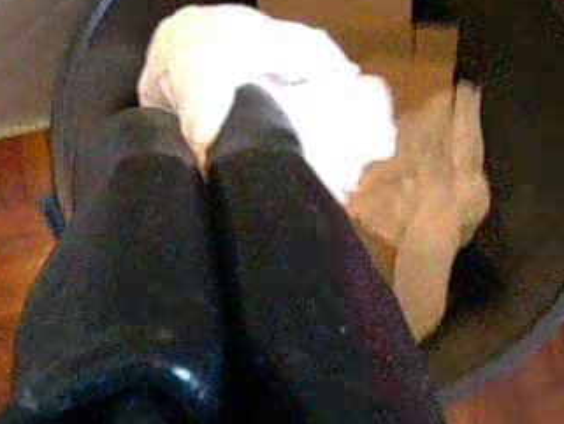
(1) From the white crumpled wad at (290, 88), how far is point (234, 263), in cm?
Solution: 5.3 cm.
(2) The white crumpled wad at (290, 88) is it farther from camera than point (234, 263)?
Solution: Yes.
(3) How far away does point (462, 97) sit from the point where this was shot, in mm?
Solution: 464 mm.
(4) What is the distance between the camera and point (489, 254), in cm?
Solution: 45.2 cm.
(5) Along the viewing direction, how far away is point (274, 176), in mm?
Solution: 70 mm.
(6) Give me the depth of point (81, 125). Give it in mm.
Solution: 399 mm.
